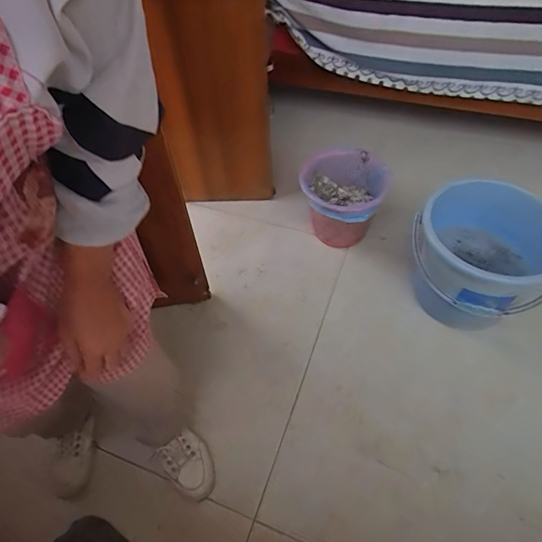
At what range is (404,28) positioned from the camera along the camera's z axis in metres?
1.062

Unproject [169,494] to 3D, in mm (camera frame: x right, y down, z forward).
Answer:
(-224, 491, 913)

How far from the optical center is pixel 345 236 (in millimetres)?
1240

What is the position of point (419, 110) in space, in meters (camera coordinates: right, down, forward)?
(0.554, -0.599, 1.511)

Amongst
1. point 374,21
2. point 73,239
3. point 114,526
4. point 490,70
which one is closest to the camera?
point 73,239

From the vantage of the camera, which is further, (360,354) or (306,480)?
(360,354)

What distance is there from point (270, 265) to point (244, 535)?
0.705m

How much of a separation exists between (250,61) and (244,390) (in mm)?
892

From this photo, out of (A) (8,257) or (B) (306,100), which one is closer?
(A) (8,257)

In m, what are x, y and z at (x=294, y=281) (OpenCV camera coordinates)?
(0.071, 0.030, 1.242)

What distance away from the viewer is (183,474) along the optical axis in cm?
88.0

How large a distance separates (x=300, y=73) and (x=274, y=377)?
110.1cm

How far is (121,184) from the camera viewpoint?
40.3 centimetres

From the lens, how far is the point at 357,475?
90.5 centimetres

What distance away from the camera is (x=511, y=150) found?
5.014ft

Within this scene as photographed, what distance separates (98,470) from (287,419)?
445 mm

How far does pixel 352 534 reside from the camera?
84.0cm

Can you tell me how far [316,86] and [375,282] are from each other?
809mm

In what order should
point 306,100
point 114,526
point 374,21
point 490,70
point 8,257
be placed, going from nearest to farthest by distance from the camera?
point 8,257 → point 114,526 → point 374,21 → point 490,70 → point 306,100

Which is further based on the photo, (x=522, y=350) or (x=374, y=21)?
(x=522, y=350)

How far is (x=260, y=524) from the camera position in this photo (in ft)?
2.838

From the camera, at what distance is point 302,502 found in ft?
2.897

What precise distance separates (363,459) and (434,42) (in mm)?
1093
